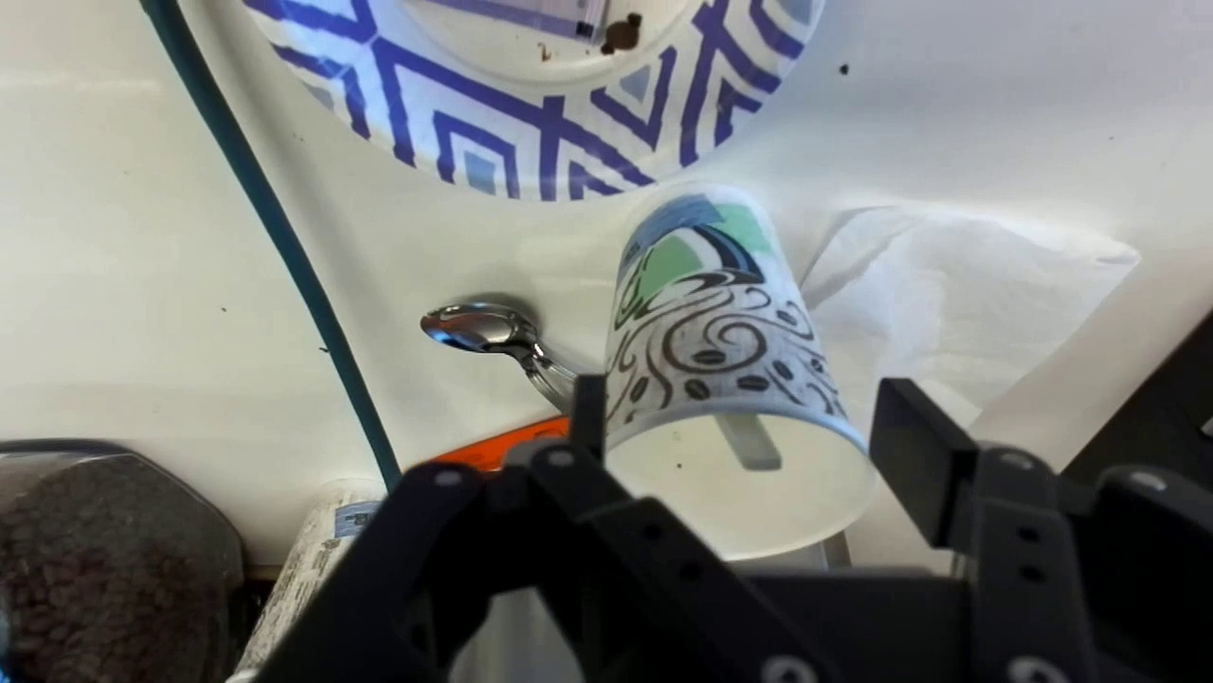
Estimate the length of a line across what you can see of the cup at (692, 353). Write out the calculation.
Real size: about 12.4 cm
Edges: (638, 225), (777, 552)
Size in pixels = sqrt((777 - 638)^2 + (552 - 225)^2) = 355 px
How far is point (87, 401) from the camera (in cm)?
36.3
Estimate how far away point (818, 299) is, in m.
0.299
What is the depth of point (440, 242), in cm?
28.1
